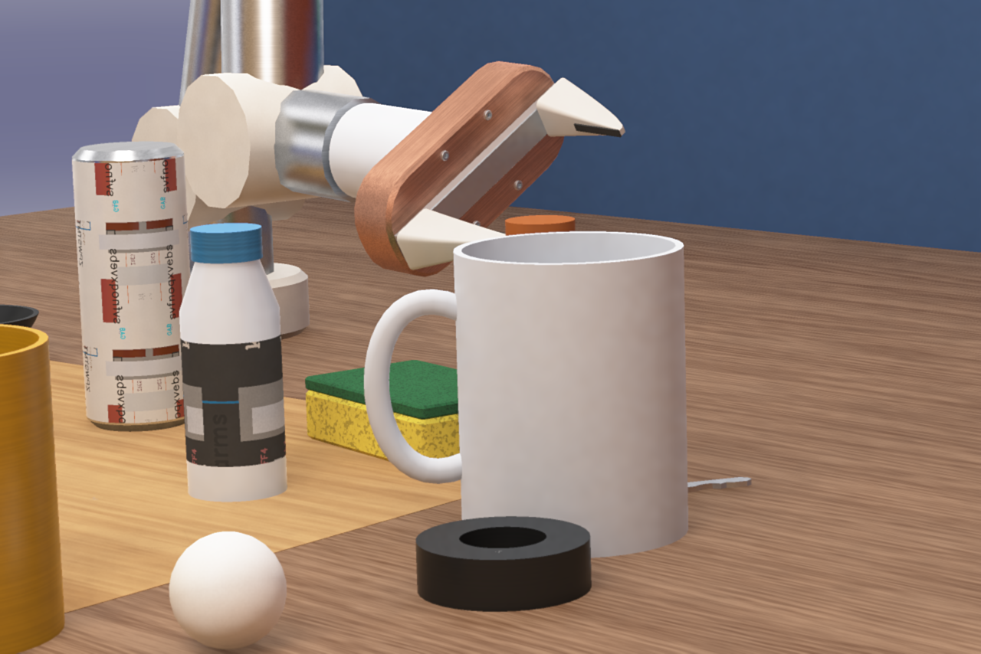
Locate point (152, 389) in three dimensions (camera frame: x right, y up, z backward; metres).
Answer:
(-0.160, -0.030, -1.259)

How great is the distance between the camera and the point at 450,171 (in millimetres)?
1303

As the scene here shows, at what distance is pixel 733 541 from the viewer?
3.377 ft

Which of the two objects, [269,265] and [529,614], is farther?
[269,265]

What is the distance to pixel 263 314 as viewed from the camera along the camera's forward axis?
111.0 cm

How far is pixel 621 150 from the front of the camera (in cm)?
197.7

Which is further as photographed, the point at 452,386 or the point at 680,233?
the point at 680,233

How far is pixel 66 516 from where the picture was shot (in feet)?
3.608

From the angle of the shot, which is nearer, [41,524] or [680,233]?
[41,524]

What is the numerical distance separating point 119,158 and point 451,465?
0.937ft

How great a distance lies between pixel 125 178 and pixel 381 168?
0.130 m

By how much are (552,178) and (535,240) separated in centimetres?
96.2

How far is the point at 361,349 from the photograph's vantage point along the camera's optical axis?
1.467 m

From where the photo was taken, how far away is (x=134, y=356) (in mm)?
1254

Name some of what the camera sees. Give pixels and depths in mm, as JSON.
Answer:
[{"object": "bottle", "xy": [231, 369], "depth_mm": 1107}, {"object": "can", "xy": [132, 281], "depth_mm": 1248}]

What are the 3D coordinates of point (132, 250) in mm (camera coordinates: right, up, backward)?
(-168, 36, -1246)

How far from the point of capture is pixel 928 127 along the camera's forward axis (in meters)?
1.774

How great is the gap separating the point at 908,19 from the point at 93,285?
0.722 meters
